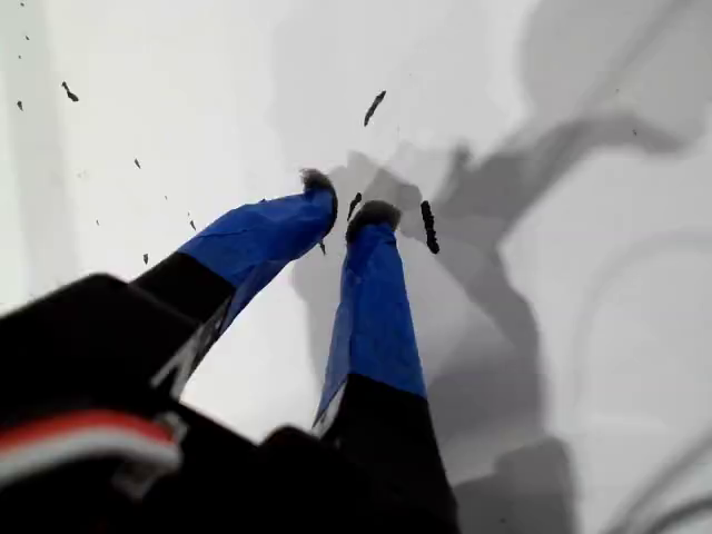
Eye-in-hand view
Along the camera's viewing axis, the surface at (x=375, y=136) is 174 millimeters out.
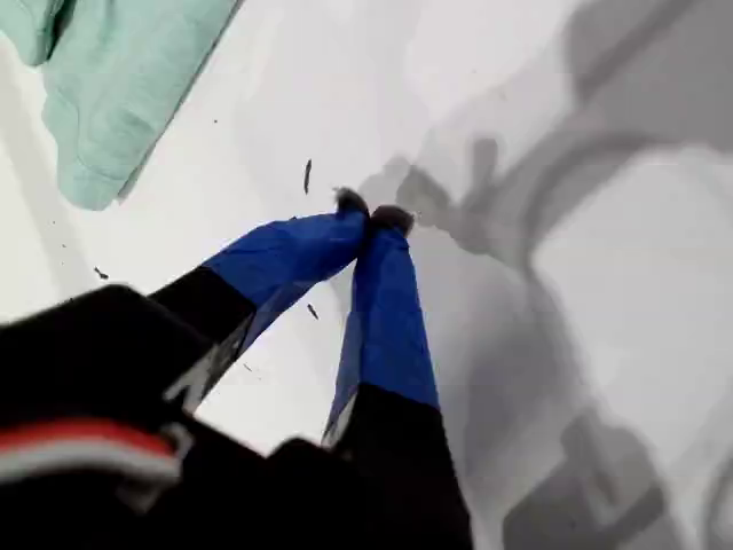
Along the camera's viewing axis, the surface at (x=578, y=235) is 157 millimeters out.
